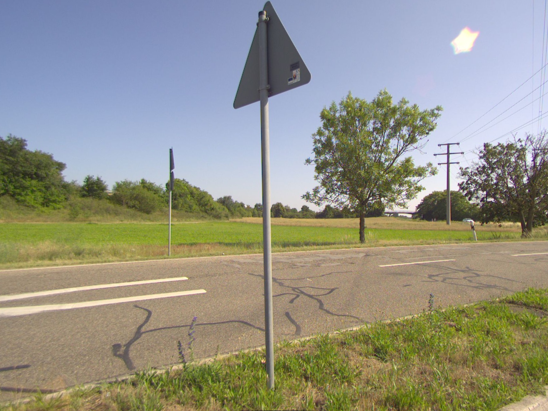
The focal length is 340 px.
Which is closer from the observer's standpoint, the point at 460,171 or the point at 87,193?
the point at 460,171

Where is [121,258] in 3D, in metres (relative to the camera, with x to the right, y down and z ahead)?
(-4.08, 1.37, 9.11)

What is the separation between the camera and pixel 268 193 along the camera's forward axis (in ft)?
8.90

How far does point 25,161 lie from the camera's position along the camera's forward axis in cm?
4609

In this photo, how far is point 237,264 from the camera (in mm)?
8539

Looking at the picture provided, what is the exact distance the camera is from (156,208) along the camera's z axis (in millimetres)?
63744

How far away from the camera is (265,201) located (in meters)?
2.58

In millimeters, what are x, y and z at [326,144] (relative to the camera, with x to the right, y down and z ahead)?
(2567, -2883, 16488)

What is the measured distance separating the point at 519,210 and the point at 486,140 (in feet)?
16.9

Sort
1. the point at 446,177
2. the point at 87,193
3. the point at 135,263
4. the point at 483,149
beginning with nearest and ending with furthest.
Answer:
the point at 135,263 < the point at 483,149 < the point at 87,193 < the point at 446,177

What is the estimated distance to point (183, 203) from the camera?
3065 inches

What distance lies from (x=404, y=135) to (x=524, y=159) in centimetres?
1296

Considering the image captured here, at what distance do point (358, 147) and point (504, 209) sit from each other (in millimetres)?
15522

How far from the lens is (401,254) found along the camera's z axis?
10358mm

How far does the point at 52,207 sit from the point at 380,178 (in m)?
45.9

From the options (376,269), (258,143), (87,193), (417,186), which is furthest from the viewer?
(87,193)

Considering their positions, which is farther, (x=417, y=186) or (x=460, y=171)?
(x=460, y=171)

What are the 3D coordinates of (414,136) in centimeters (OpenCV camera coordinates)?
(734, -348, 1751)

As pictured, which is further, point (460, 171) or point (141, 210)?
point (141, 210)

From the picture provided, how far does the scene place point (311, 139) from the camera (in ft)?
58.1

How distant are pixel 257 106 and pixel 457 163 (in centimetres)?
2717

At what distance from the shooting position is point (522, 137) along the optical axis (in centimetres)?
2070

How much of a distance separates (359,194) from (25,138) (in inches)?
1938
